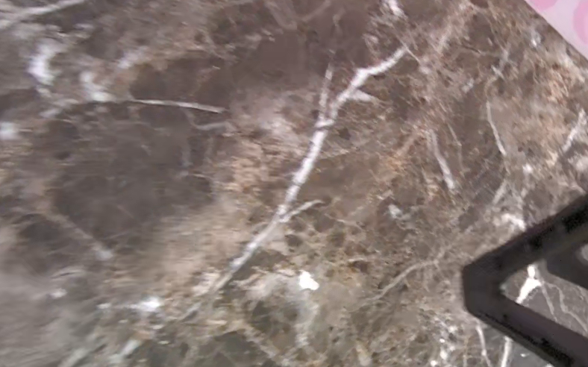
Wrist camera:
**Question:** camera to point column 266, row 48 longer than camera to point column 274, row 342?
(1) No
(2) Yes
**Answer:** 2

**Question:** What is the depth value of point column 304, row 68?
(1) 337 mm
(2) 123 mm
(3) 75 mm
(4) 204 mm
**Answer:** 1

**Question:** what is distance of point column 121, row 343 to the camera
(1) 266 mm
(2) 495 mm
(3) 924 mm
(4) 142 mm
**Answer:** 1

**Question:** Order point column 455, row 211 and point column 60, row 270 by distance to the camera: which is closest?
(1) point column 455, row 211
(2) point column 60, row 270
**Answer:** 2

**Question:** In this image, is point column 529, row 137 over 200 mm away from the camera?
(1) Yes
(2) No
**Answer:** 1

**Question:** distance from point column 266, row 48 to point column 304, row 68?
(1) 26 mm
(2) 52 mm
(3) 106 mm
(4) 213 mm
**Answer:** 1

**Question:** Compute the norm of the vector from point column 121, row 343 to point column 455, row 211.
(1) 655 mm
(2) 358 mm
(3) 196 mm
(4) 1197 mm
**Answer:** 3

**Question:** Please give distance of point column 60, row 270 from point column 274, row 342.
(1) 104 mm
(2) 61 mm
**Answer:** 1

